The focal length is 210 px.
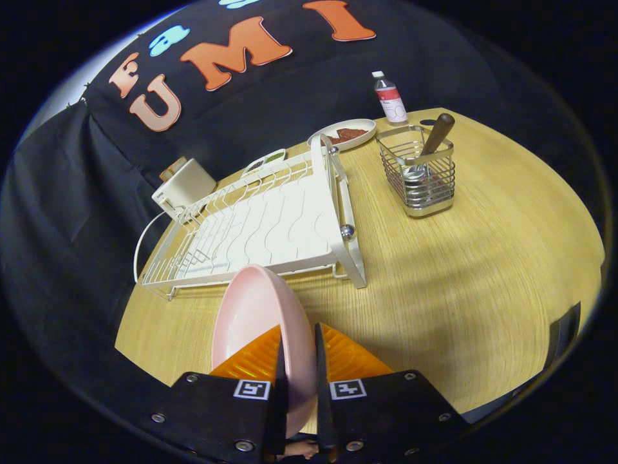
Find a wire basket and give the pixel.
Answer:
[418,173]

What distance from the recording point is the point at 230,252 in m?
0.352

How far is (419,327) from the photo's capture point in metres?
0.146

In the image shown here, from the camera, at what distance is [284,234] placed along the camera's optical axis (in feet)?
1.064

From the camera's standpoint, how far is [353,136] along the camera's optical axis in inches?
18.11

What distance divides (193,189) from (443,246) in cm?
64.3

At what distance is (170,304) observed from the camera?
0.328 metres

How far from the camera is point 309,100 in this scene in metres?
0.559

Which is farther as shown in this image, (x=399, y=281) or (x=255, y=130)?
(x=255, y=130)

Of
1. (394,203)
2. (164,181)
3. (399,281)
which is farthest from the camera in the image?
(164,181)

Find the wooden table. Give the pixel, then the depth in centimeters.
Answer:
(461, 277), 15.7 centimeters

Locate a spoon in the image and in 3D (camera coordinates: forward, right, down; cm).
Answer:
[433,138], at (14.6, 11.1, -9.6)

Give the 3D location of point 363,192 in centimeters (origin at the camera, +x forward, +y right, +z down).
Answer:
(31.7, 8.5, -7.1)

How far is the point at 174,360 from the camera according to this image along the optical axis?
22.6 cm

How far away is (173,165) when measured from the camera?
534 millimetres

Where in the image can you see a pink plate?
(255, 316)

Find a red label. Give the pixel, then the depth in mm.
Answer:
(389, 95), 371 mm

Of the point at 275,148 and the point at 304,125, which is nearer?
the point at 304,125

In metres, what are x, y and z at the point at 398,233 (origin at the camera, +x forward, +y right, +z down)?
(0.233, 0.106, 0.001)

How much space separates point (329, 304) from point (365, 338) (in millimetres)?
57

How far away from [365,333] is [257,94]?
0.764 metres

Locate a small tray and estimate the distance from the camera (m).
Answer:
[264, 161], 0.615 m

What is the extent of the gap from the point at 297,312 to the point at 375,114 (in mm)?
717
